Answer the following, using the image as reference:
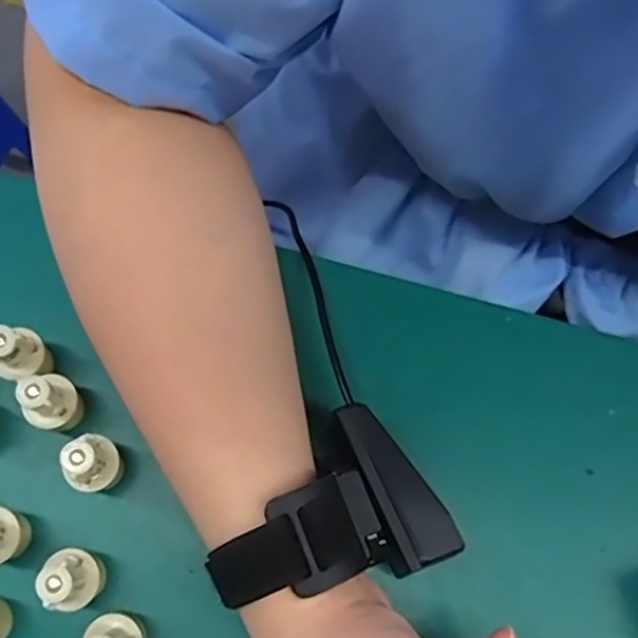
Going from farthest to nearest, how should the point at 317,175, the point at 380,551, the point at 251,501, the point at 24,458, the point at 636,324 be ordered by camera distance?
the point at 317,175
the point at 636,324
the point at 24,458
the point at 380,551
the point at 251,501

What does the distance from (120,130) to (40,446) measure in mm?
146

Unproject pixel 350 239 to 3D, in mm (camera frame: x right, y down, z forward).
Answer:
(17, -46, 386)

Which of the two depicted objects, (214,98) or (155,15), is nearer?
(155,15)

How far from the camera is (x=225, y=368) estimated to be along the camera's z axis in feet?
0.776

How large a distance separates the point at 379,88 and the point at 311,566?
0.194 metres

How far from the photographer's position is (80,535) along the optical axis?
0.275 metres

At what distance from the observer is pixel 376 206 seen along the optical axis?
37.9cm

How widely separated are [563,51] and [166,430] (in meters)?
0.190

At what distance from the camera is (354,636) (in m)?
0.201

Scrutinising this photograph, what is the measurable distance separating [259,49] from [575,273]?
0.720 feet

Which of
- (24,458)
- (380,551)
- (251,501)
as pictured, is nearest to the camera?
(251,501)

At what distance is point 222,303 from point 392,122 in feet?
0.402

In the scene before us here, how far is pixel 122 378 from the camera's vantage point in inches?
9.57

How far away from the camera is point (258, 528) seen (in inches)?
8.58

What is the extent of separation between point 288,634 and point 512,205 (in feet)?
0.710

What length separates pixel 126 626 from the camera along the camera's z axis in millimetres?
245

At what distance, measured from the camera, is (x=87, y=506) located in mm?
278

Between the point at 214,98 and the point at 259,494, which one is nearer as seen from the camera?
the point at 259,494

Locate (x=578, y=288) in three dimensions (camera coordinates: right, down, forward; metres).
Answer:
(0.142, -0.016, 0.377)

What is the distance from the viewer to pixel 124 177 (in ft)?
0.833

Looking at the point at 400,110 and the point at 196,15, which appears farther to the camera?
the point at 400,110

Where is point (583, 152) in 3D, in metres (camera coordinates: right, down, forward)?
(0.101, -0.064, 0.267)
